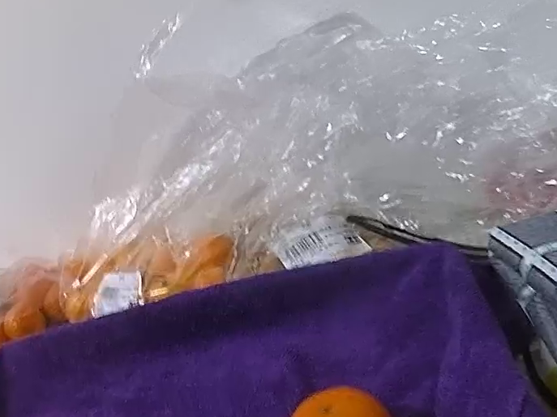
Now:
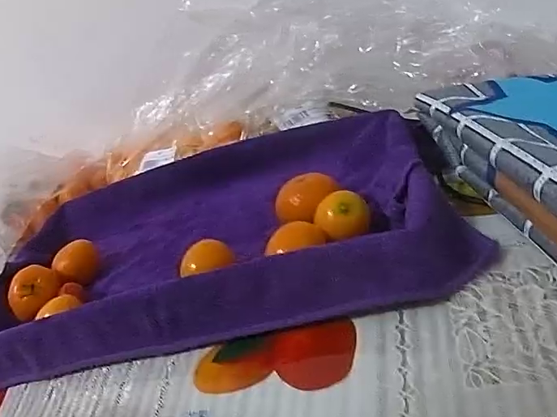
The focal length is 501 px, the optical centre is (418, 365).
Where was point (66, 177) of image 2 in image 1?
[13, 293]
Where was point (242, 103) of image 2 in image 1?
[229, 209]
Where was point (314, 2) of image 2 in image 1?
[325, 67]
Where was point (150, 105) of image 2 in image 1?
[111, 203]
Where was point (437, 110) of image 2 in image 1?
[536, 269]
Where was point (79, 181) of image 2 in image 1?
[30, 301]
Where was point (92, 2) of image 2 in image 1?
[41, 63]
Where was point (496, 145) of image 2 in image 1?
out of view
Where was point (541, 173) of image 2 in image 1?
out of view
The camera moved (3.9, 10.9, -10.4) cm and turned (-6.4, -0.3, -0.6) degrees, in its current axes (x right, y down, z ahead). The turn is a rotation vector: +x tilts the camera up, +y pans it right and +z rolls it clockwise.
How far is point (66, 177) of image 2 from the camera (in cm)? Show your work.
Same point in image 1: (13, 293)
Lens distortion: too large to triangulate
Depth by eye ≈ 42.4 cm
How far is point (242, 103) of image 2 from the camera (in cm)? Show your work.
Same point in image 1: (229, 209)
Lens distortion: too large to triangulate
Depth by eye ≈ 42.6 cm
